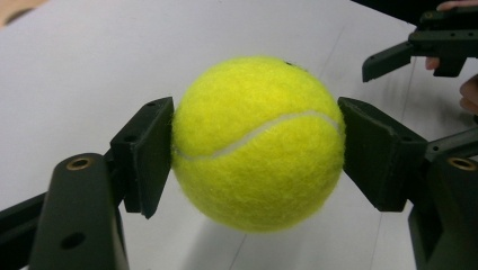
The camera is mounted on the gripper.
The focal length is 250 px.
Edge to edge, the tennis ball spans 5.2 cm.
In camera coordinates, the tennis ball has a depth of 6.1 cm.
